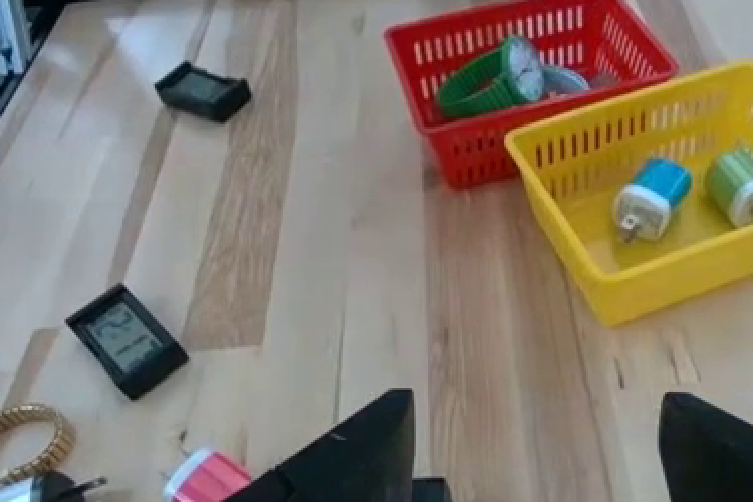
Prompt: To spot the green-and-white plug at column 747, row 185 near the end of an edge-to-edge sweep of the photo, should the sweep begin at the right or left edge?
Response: Left.

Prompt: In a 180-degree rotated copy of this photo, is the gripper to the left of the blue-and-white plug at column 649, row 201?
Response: No.

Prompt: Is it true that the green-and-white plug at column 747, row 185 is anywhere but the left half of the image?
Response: Yes.

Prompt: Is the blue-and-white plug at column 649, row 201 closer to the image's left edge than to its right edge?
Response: No.

